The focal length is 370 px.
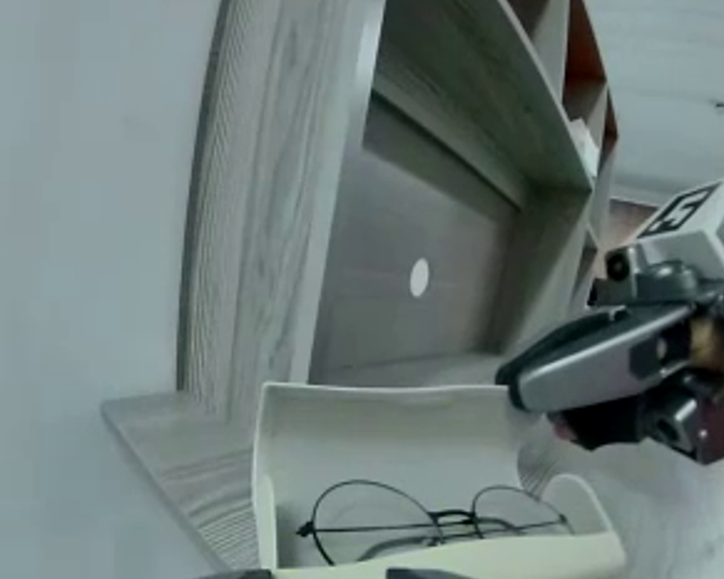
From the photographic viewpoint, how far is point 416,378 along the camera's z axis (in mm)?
475

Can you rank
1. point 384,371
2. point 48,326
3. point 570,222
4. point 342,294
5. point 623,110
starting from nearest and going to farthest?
point 48,326
point 342,294
point 384,371
point 570,222
point 623,110

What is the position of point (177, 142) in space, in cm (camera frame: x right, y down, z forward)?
(-12.5, -10.8, 24.6)

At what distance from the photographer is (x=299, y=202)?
186 millimetres

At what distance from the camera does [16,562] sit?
0.168 metres

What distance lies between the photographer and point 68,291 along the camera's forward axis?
203 mm

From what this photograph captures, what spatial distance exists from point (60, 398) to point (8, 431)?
0.142 feet

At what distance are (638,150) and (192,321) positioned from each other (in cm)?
510.8

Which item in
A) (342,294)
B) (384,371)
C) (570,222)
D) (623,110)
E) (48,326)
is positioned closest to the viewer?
(48,326)

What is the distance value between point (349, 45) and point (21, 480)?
337 mm

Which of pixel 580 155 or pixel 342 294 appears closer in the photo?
pixel 342 294

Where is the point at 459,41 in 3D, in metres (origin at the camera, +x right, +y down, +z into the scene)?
(0.090, -0.230, 0.329)

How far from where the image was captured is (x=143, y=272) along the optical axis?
0.242 metres

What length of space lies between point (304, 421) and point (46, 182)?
212 millimetres

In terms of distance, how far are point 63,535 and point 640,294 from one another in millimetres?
455

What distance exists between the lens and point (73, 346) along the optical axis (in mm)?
208

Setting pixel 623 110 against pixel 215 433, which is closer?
pixel 215 433

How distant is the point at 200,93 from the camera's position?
0.251 meters

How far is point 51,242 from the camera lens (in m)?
0.192

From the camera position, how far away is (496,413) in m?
0.184

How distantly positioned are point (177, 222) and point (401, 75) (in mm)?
270

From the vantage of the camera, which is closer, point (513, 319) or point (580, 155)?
point (580, 155)

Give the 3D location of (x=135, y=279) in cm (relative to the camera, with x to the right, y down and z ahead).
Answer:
(-15.7, -1.3, 23.8)
